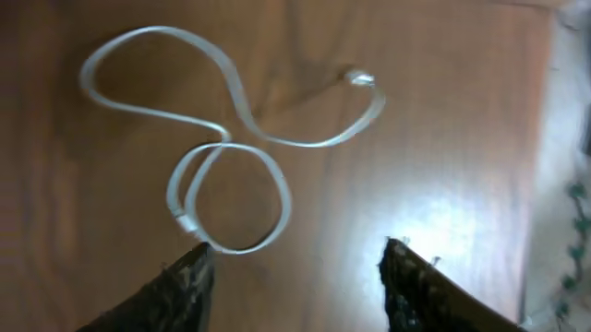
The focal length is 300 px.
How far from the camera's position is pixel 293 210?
0.943 ft

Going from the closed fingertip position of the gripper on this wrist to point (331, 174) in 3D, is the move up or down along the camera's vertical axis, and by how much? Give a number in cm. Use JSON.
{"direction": "up", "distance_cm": 2.5}

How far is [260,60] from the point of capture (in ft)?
0.898

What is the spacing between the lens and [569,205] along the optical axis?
1.021 ft

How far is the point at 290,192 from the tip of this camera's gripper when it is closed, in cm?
19.1

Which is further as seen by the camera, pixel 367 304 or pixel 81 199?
pixel 367 304

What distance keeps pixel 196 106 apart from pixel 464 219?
28.5 centimetres

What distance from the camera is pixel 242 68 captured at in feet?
0.896

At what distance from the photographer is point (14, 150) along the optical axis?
10.45 inches

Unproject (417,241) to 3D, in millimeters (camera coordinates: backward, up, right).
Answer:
(-299, -76, 125)

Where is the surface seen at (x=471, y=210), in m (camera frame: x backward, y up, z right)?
(-0.301, -0.046, 0.181)

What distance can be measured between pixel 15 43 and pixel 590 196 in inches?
22.58

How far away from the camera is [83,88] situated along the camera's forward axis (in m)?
0.265

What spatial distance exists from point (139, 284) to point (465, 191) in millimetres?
330

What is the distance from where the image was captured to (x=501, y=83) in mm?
292

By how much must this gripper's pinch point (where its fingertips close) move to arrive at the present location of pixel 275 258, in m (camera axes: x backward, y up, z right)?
(-0.195, -0.056, -0.016)

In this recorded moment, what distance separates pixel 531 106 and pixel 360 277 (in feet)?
0.792

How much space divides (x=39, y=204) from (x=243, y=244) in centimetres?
18.9

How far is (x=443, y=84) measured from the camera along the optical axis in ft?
0.944

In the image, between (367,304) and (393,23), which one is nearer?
(393,23)

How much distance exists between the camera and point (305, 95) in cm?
27.9

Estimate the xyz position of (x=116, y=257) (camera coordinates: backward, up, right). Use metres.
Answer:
(-0.279, -0.087, -0.165)

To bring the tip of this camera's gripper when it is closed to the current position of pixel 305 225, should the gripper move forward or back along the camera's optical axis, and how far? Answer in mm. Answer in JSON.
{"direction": "forward", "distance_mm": 195}

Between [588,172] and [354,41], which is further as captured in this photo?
[588,172]

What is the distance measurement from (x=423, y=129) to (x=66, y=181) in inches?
13.25
